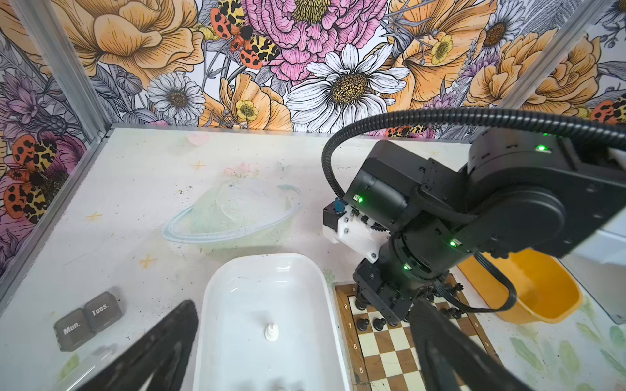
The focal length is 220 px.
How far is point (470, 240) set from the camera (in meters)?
0.16

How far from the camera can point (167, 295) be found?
1.090 ft

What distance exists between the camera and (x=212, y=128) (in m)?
0.62

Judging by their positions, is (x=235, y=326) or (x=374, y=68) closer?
(x=235, y=326)

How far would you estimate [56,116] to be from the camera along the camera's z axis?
1.473 feet

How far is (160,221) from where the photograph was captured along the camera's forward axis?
406 millimetres

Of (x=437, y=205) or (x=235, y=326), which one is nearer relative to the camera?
(x=437, y=205)

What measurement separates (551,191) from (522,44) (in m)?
0.77

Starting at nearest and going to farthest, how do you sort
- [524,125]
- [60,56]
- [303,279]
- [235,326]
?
[524,125] < [235,326] < [303,279] < [60,56]

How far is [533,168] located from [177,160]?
0.57 meters

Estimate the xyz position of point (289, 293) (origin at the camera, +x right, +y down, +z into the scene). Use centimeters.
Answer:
(-2.7, 16.1, 36.1)

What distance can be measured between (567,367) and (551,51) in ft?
2.42

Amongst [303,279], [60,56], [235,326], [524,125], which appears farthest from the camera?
[60,56]

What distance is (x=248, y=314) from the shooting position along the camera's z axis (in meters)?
0.33

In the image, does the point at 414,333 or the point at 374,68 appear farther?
the point at 374,68

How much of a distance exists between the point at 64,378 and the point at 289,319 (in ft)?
0.88

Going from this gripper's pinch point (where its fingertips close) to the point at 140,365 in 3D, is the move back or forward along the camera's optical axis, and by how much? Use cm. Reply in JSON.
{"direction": "back", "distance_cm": 3.0}

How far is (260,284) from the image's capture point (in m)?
0.36

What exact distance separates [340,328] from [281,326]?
9.1 cm

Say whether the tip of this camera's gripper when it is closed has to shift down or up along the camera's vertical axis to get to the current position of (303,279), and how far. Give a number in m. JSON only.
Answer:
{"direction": "down", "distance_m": 0.089}

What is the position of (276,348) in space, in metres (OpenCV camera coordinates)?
(-0.041, 0.211, 0.310)

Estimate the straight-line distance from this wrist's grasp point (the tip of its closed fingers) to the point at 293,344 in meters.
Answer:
0.27

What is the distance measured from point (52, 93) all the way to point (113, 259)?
359 mm

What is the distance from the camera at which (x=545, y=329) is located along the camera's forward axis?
401mm

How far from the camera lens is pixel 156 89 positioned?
1.762 ft

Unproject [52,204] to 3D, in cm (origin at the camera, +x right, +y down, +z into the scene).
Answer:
(-49.5, 3.1, 43.0)

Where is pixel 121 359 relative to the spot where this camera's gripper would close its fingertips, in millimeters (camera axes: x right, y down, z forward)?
(-53, -4, -30)
